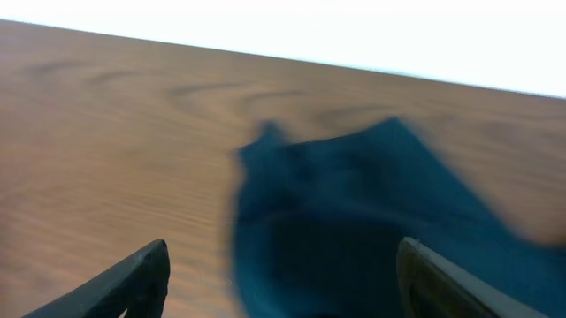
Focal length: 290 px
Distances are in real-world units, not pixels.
The distance separating the point at (x=433, y=73) and the point at (x=211, y=162) is roughly thirteen inches.
The z-distance from the camera to the point at (x=211, y=162) is thirteen inches.
The depth at the point at (x=470, y=245) is twelve inches.
